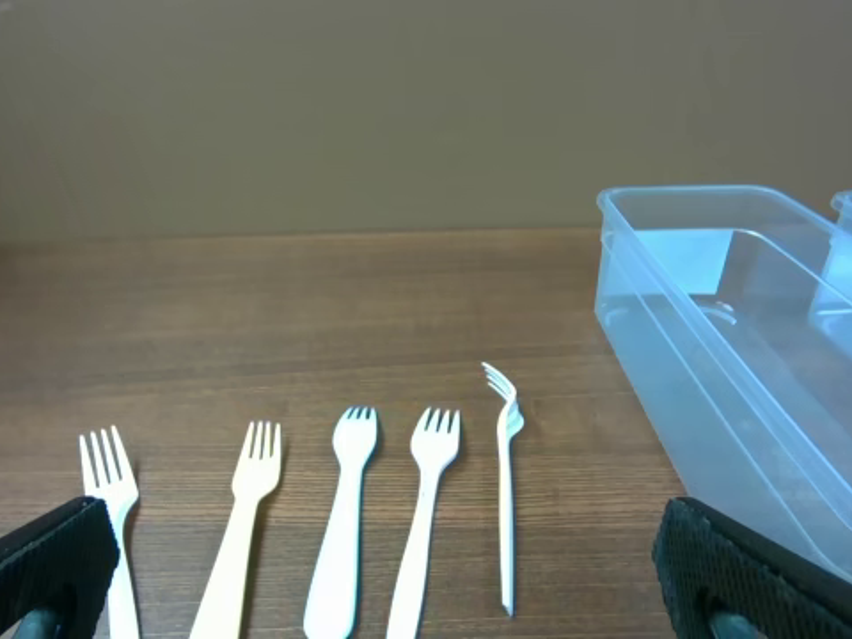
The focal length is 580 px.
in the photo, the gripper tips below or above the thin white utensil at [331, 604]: above
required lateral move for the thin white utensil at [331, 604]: left
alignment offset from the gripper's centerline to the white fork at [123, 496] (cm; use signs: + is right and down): (-15, 16)
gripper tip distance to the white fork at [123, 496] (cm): 28
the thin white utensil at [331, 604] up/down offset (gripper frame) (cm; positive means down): 16
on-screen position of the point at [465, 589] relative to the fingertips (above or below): below
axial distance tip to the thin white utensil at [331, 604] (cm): 11
